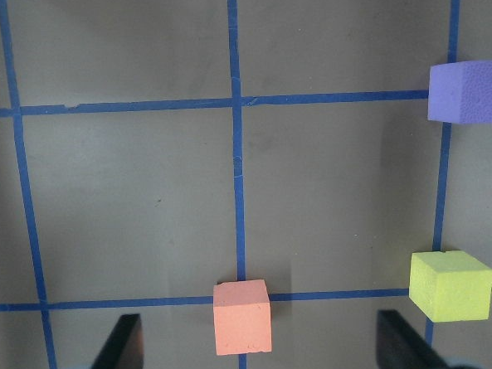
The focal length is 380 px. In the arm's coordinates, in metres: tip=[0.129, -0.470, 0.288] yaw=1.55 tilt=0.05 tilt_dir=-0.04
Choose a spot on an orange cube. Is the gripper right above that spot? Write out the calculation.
Orange cube: at (241, 306)
Spot straight below the gripper: (239, 194)
Error right in the image ≈ -0.001 m
Error up in the image ≈ -0.114 m
Image right, in the arm's axes = (cos(yaw), sin(yaw)) = (cos(1.55), sin(1.55)) = (0.021, 1.000)
Image up, in the arm's axes = (-sin(yaw), cos(yaw)) = (-1.000, 0.021)
Move = error right · image right + error up · image up = -0.001 · (0.021, 1.000) + (-0.114) · (-1.000, 0.021) = (0.114, -0.003) m
Target = tip + move = (0.129, -0.470) + (0.114, -0.003) = (0.243, -0.473) m
Length of the move = √(0.114² + (-0.003)²) = 0.114 m
Lined up (within 0.02 m)? 0.114 ≥ 0.02, so no
